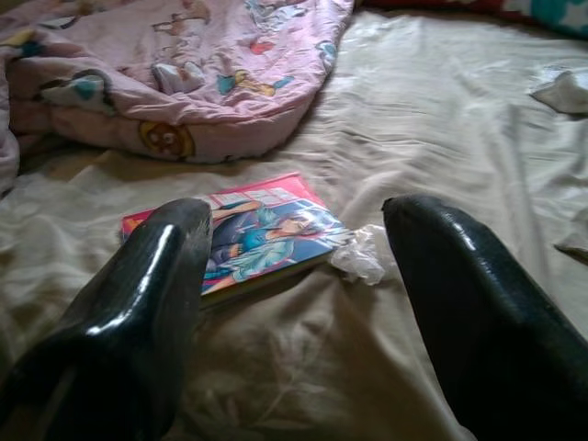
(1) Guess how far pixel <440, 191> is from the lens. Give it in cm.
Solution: 43.7 centimeters
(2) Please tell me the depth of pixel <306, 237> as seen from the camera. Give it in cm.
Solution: 36.7 centimeters
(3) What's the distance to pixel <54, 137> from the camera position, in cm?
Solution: 53.4 centimeters
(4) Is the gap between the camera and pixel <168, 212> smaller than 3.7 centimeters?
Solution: Nope
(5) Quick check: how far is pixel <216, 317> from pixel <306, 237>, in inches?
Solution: 4.5 inches
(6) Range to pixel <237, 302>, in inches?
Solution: 12.7 inches
